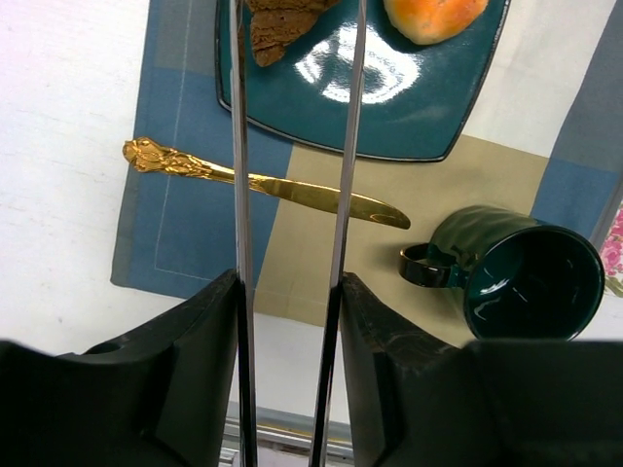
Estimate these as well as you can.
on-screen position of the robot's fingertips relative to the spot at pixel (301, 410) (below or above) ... above
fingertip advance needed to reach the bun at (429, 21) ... 17.0 centimetres
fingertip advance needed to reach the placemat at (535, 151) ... 15.7 centimetres
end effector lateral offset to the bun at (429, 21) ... right 8.2 centimetres
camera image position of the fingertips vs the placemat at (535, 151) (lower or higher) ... lower
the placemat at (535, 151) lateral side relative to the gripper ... right
